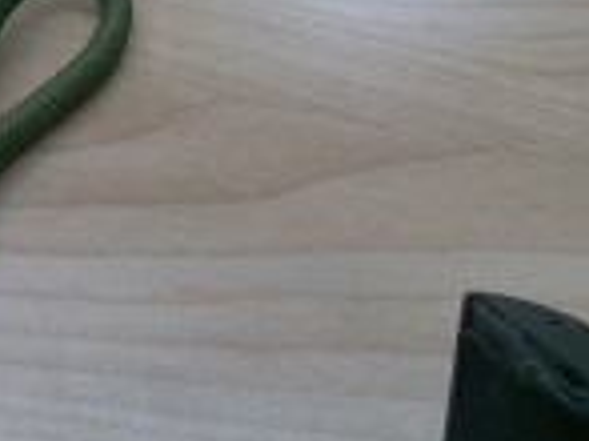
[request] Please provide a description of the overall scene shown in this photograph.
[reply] The photograph shows a pale wooden surface with a flowing grain pattern, seen at close range and slightly out of focus. A looped green cord enters at the upper left corner, and a dark, blunt-ended object occupies the lower right corner. The space between them is clear.
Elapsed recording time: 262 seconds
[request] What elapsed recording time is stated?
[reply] 262 seconds
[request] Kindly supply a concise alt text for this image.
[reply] Green cord loop and dark object on pale wood
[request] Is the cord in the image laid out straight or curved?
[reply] Curved, in a loop
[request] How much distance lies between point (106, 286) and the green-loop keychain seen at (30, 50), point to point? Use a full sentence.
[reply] In the real scene, point (106, 286) and the green-loop keychain seen at (30, 50) are separated by 5.9 cm, point to point.
